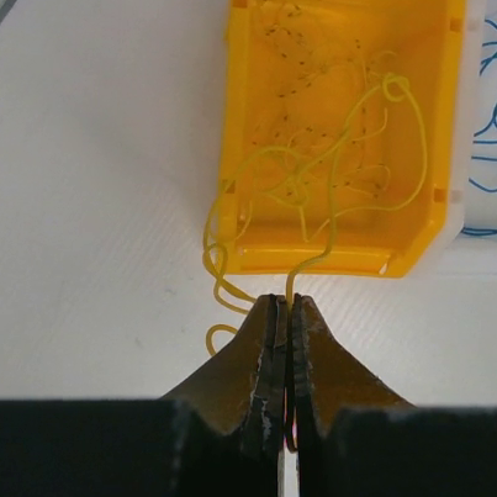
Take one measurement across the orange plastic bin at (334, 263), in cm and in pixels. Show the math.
Real span ≈ 11.9 cm
Edge pixels: (224, 102), (454, 123)
Apparent span = sqrt((454 - 224)^2 + (123 - 102)^2) = 231 px
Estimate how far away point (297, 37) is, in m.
0.326
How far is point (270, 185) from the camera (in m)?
0.342
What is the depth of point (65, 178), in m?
0.325
